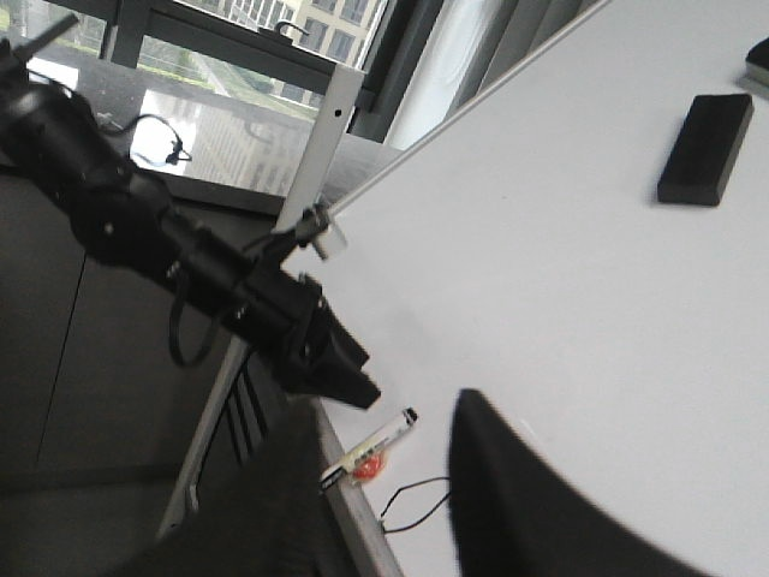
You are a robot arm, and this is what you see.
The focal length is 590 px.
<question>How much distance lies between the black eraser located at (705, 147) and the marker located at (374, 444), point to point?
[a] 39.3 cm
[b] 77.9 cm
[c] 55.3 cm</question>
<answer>[a] 39.3 cm</answer>
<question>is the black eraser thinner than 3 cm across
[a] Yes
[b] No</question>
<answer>[b] No</answer>
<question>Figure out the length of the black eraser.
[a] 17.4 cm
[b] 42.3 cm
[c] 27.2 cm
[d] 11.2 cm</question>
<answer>[d] 11.2 cm</answer>
